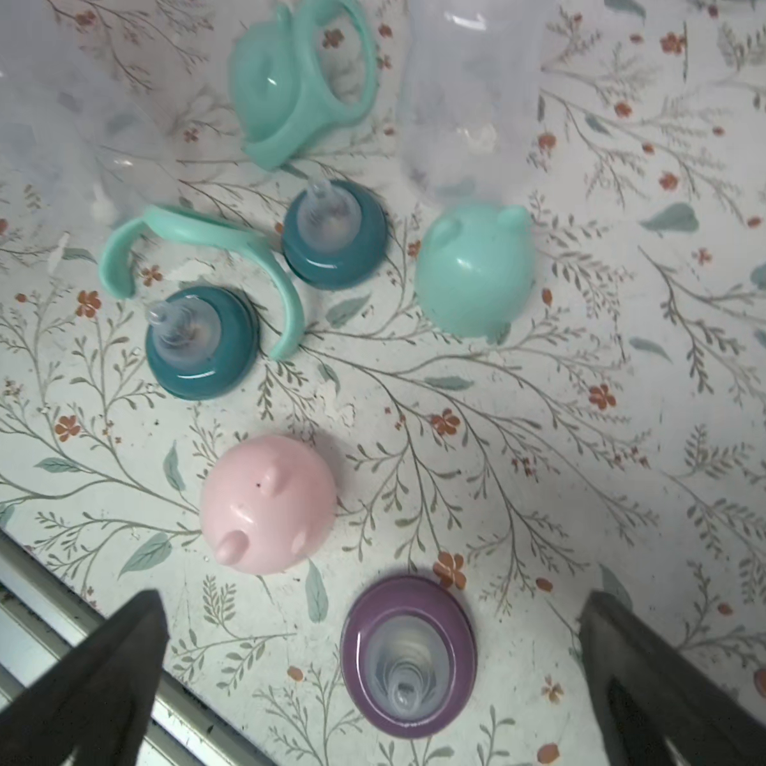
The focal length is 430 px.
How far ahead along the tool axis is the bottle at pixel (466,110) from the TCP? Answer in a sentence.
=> The axial distance from the jaws to the bottle at pixel (466,110) is 0.171 m.
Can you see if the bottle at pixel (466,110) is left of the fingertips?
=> No
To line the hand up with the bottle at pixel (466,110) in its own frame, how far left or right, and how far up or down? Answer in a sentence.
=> To center the bottle at pixel (466,110) on the tool axis, the gripper moves 0.041 m right and 0.102 m up.
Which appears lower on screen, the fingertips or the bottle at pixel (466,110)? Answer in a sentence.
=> In the photo, the fingertips appear lower than the bottle at pixel (466,110).
